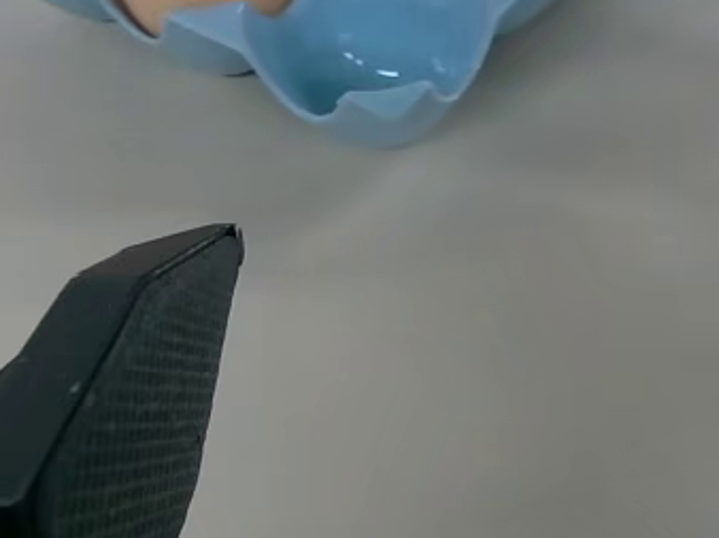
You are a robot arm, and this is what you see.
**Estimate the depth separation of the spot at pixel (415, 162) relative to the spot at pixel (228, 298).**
0.099 metres

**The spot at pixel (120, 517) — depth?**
0.072 metres

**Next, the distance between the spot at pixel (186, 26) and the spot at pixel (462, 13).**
0.059 metres

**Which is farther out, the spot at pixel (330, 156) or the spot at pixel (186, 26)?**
the spot at pixel (330, 156)

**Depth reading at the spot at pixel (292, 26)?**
0.187 metres

